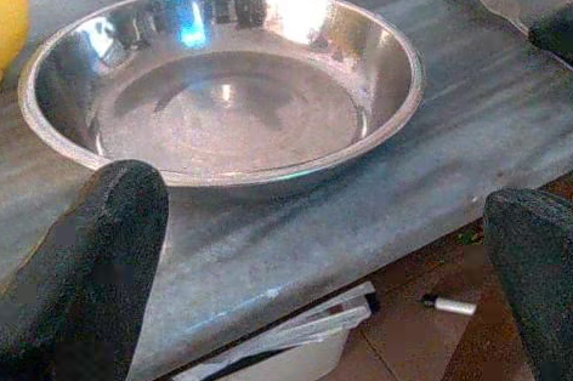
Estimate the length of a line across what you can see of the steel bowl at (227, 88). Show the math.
Real size ≈ 15.2 cm
Edges: (24, 70), (416, 106)
Size in the image = sqrt((416 - 24)^2 + (106 - 70)^2) = 394 px
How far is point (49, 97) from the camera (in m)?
0.19
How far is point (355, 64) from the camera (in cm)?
24.1
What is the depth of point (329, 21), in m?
0.25
